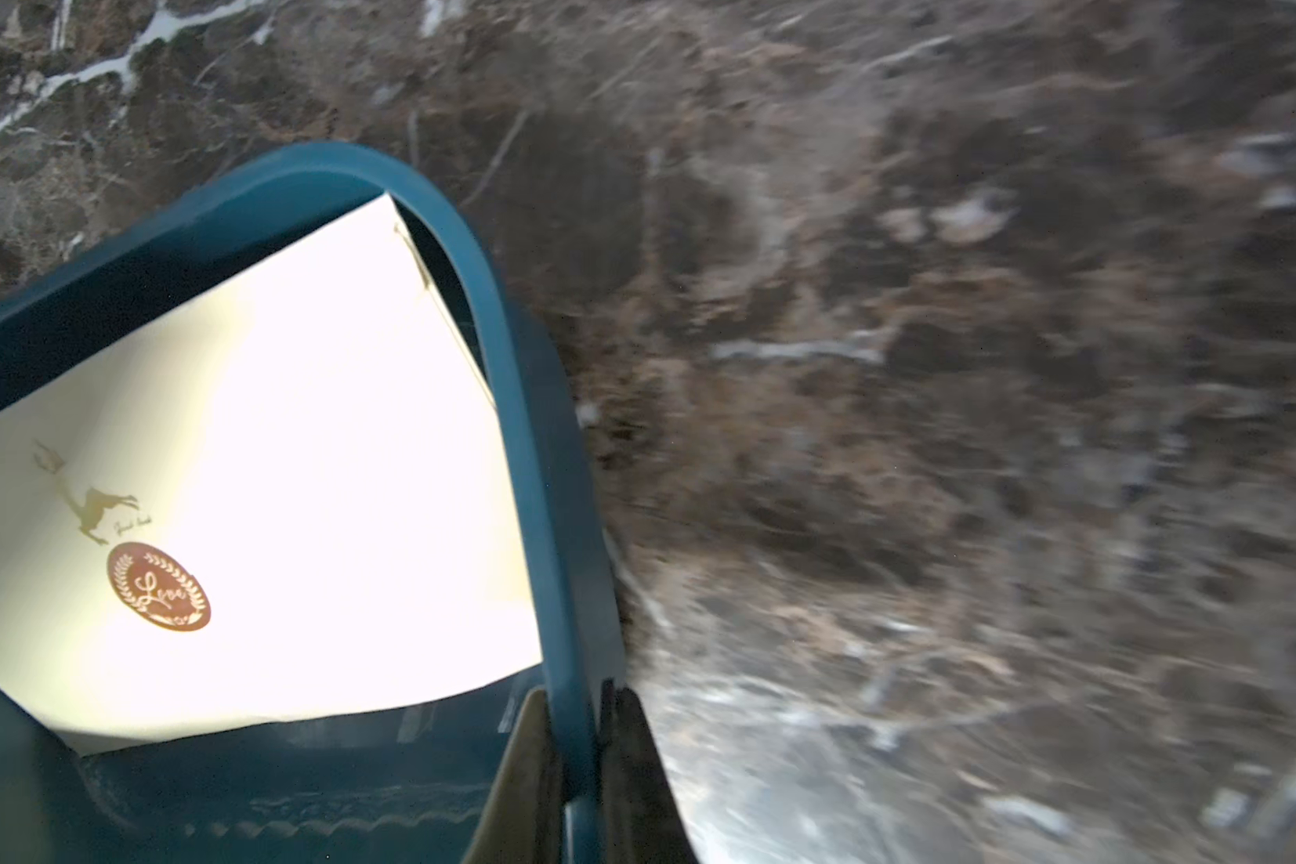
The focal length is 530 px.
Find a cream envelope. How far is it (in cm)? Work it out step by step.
Position in the image: (219, 539)
Endpoints: (101, 352), (302, 718)
Size in the image = √((302 - 101)² + (718 - 352)²) = 418 px
Actual size ≈ 11.1 cm
Depth = focal length × actual size / size in the image = 530 × 11.1 / 418 = 14.1 cm
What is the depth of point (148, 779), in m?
0.182
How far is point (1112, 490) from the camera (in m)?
0.120
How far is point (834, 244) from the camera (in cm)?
14.1
